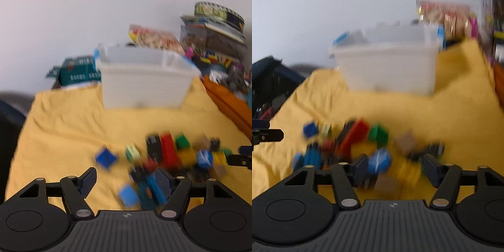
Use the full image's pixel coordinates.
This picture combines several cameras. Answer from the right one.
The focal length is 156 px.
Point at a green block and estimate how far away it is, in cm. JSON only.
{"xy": [378, 133], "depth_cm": 26.3}
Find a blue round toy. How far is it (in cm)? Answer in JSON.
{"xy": [380, 161], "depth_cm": 21.5}
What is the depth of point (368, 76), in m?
0.369
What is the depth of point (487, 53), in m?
0.544
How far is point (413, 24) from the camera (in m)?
0.383
